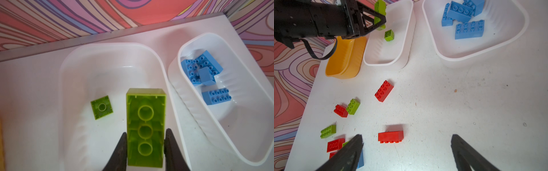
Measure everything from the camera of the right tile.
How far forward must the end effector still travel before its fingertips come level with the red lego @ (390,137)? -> The along-axis distance from the fingertips to the red lego @ (390,137) works out to 10.4 cm.
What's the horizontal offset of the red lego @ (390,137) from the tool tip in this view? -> To line the gripper up with the red lego @ (390,137), it needs to move 3.7 cm to the left.
